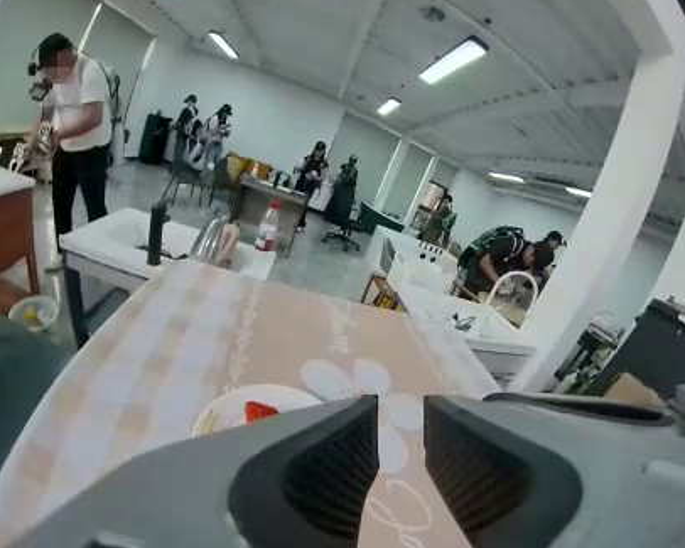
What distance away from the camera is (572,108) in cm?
159.0

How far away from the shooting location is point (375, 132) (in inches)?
183.15

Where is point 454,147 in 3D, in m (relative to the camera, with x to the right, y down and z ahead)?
(2.155, -2.585, 4.443)

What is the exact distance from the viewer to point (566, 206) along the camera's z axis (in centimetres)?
337.9

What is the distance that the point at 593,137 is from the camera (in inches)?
75.76

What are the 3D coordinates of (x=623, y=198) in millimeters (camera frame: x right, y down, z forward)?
(1323, -383, 734)

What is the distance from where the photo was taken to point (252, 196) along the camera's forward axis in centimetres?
302.3

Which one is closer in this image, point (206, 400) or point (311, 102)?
point (206, 400)

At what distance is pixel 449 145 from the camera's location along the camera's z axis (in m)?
4.430

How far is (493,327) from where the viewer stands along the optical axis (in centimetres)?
125.5

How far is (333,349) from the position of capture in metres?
0.392

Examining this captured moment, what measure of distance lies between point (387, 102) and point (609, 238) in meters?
4.106

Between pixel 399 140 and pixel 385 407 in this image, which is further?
pixel 399 140

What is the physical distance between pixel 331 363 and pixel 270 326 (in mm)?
111

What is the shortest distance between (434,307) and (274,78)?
17.255ft

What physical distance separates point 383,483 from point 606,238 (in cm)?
140.6

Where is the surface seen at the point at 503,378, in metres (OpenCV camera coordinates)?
(0.844, 0.581, 1.132)

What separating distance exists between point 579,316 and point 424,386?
1191mm

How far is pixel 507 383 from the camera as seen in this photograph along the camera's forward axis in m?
1.172

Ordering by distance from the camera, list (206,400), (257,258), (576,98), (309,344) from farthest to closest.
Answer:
(576,98), (257,258), (309,344), (206,400)

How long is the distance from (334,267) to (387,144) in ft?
9.791

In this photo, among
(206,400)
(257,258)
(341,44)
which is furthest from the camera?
(341,44)
